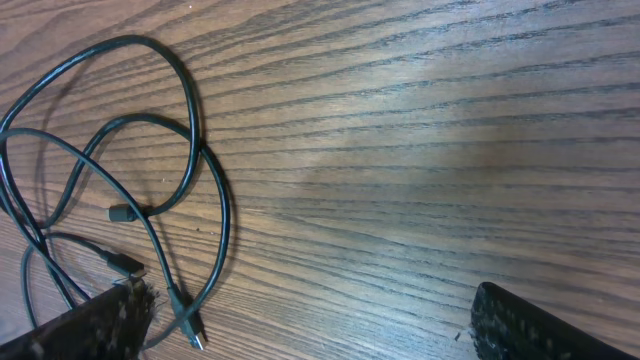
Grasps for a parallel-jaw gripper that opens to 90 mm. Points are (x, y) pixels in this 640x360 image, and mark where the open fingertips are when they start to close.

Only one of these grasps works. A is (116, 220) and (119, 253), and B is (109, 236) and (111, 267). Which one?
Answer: B

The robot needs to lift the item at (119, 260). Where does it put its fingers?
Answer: [[114, 232], [115, 276]]

